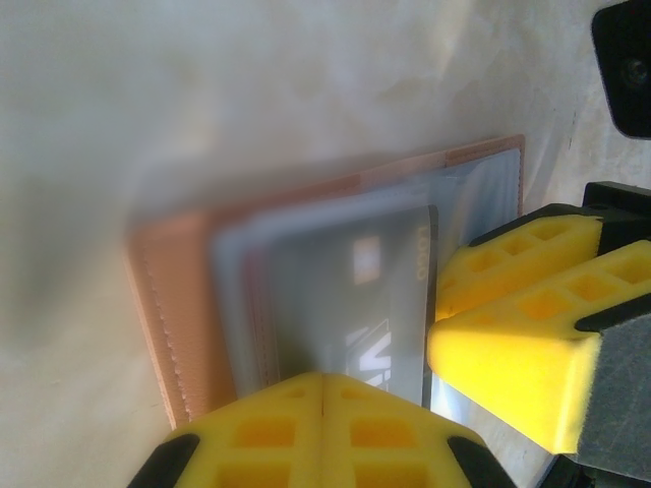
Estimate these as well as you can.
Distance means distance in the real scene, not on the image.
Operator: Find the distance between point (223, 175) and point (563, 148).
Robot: Close to 20.5 cm.
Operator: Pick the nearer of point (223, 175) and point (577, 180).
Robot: Point (223, 175) is closer to the camera.
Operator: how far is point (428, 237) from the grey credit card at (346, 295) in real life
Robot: I'd say 3.2 cm.
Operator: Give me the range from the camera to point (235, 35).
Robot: Around 8.1 cm.
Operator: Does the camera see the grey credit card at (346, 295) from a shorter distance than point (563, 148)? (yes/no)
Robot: Yes
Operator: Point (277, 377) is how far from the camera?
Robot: It's roughly 8.9 cm from the lens.
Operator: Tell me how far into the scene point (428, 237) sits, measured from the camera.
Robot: It's roughly 11.1 cm from the lens.
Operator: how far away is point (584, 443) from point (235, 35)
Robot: It comes to 12.1 cm.
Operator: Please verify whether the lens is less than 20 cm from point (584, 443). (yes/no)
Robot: Yes
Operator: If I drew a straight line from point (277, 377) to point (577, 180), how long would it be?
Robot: Around 23.3 cm, point to point.
